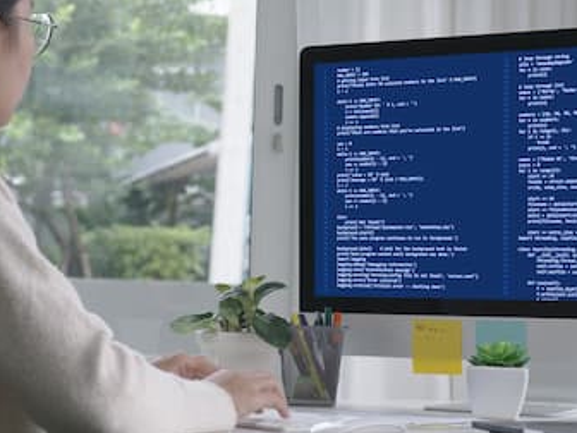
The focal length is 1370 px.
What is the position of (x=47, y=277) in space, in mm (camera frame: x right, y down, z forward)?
(-225, 57, 1289)

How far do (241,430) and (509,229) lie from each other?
0.57 meters

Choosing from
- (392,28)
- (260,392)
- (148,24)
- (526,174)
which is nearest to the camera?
(260,392)

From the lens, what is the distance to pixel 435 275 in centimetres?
197

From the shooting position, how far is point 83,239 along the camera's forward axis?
412 cm

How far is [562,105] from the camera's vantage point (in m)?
1.90

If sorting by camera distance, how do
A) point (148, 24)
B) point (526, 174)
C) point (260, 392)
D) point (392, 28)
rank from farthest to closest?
point (148, 24), point (392, 28), point (526, 174), point (260, 392)

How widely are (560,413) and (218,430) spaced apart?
0.60 meters

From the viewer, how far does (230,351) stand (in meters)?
1.98

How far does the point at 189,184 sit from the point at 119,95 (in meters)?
0.33

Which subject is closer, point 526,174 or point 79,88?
point 526,174

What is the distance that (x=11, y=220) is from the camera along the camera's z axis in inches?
52.0

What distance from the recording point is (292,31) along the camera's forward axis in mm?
3028

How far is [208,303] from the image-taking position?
9.93 ft

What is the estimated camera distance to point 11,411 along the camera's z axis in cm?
141

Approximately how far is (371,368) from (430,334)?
87 centimetres

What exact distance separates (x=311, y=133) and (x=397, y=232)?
0.67 feet

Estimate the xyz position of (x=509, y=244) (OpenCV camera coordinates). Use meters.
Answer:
(0.31, 0.04, 1.92)

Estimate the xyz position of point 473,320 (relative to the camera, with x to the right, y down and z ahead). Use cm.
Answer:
(26, 15, 195)

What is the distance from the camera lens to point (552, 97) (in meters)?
1.90

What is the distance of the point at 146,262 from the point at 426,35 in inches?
62.3

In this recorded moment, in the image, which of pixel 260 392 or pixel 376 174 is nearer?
pixel 260 392

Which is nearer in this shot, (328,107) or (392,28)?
(328,107)
